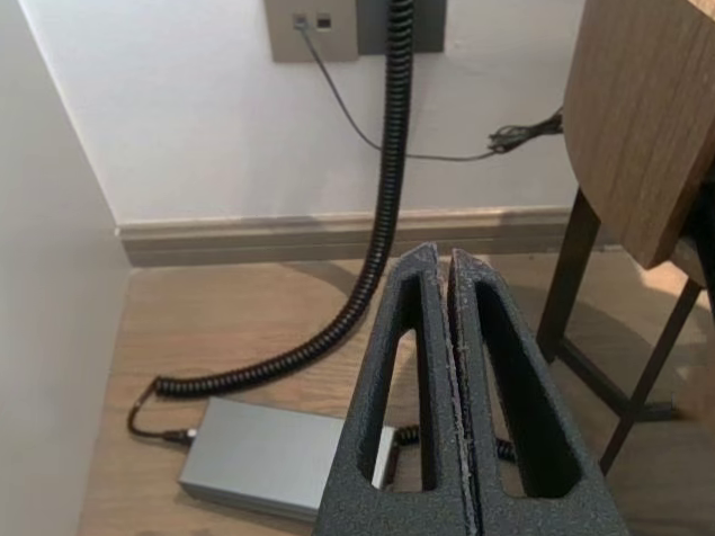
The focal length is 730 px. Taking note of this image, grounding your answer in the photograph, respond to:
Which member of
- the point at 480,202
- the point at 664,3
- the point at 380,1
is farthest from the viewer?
the point at 480,202

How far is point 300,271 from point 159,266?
18.4 centimetres

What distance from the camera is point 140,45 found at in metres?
0.72

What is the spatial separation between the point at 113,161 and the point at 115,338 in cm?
21.4

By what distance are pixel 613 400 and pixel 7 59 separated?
639mm

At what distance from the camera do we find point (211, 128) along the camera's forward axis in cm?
80.1

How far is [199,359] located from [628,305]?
53.7 centimetres

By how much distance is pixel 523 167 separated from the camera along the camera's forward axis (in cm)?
86.0

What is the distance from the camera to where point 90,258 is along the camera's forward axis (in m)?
0.82

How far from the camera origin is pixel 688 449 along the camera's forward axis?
0.79 metres

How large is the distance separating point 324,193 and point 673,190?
56.4 centimetres

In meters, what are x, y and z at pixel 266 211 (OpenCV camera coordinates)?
(-0.111, -0.070, 0.908)

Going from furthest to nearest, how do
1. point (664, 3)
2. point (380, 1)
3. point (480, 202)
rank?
point (480, 202) → point (380, 1) → point (664, 3)

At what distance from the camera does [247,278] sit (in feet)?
3.13

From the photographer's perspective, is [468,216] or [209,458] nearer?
[209,458]

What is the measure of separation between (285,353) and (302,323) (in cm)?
5.9

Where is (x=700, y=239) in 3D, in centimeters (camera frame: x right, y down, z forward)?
(17.7, -1.5, 36.9)

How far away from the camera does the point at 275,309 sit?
0.92 metres

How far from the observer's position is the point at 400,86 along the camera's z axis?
690mm

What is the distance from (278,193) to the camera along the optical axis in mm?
884

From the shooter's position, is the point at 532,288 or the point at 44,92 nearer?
the point at 44,92

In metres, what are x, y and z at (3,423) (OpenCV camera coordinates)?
(-0.294, 0.130, 0.612)

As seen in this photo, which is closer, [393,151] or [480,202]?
[393,151]
